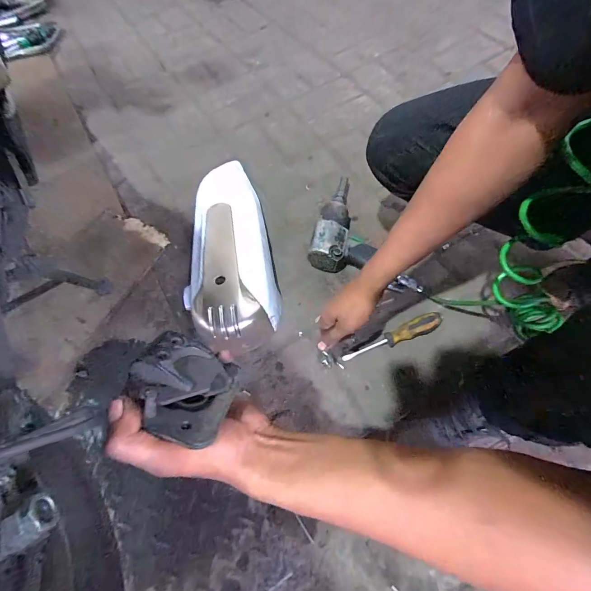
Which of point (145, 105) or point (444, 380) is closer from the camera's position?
point (444, 380)

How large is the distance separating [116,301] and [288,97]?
0.75m

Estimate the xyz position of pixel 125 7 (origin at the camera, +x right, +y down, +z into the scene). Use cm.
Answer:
(-61.3, -103.9, 115.8)

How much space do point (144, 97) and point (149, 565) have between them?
1186 millimetres

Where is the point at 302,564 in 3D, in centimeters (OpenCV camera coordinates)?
(1.0, 38.4, 45.8)

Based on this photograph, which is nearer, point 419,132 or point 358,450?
point 358,450

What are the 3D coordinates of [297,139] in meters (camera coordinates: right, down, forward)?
(0.007, -0.418, 0.858)

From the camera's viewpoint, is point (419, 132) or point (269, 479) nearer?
point (269, 479)

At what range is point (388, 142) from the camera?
485 millimetres

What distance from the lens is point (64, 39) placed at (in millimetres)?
1190

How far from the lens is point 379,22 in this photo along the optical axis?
107.5 cm

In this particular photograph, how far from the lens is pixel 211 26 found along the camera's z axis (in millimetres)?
1119

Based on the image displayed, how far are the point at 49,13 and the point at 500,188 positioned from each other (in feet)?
5.90

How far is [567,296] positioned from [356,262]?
367 mm

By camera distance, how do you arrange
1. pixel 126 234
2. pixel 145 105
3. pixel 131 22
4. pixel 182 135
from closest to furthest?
pixel 126 234
pixel 182 135
pixel 145 105
pixel 131 22

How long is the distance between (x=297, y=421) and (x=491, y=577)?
36.7cm

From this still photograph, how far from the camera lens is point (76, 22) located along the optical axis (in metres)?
1.22

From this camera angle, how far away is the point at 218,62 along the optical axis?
1.05 meters

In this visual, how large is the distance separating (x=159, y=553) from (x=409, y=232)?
0.57 m

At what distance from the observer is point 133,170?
852 mm

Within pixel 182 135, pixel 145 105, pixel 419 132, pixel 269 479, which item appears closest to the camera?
pixel 269 479

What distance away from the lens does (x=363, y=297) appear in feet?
1.48

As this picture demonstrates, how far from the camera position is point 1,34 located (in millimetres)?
1118
